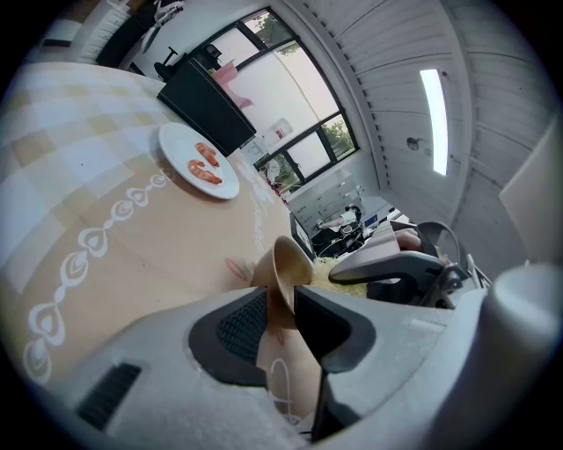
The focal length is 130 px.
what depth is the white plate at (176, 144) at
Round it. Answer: ~14 cm
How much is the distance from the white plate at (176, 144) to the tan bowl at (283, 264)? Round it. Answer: ~22 cm
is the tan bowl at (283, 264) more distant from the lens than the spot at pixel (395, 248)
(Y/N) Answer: Y
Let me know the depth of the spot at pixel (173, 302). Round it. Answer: ~7 cm
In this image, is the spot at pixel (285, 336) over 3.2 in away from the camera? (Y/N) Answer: Y
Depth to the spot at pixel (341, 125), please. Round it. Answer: ~226 cm
